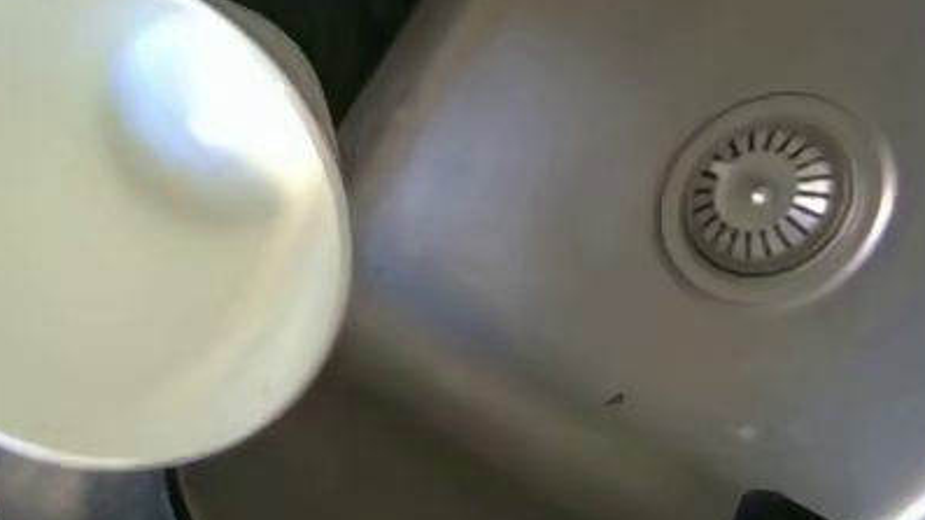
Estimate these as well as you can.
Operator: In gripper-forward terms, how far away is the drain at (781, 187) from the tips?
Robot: 277 mm
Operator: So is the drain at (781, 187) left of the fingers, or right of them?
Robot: right
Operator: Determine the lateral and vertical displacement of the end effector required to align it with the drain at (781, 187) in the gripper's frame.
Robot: 206 mm right and 78 mm down
